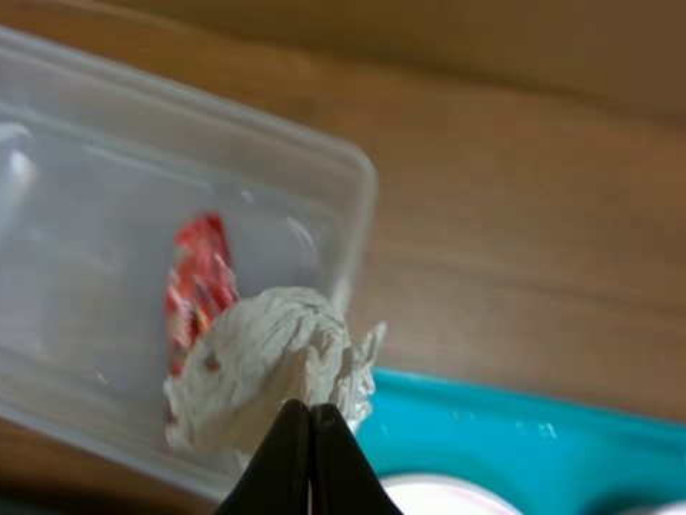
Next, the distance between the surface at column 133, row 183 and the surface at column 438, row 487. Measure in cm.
30
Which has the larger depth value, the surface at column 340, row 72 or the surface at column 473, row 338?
surface at column 340, row 72
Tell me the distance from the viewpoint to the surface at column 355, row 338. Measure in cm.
33
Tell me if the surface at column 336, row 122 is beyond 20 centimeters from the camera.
Yes
